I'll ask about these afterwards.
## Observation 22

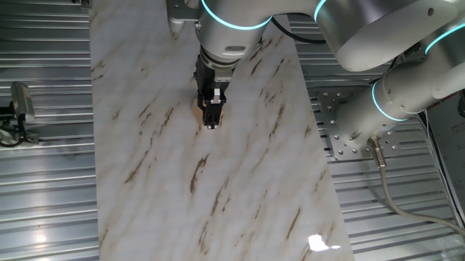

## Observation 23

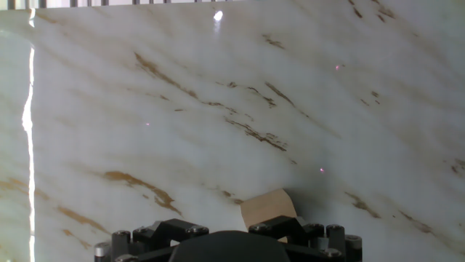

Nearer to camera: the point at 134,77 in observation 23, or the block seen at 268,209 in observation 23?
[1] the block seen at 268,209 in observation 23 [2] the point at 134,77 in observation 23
[1]
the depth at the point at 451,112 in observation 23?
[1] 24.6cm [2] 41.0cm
[2]
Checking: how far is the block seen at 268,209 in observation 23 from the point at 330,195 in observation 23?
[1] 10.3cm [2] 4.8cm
[1]
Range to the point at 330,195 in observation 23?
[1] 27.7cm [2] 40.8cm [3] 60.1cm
[2]
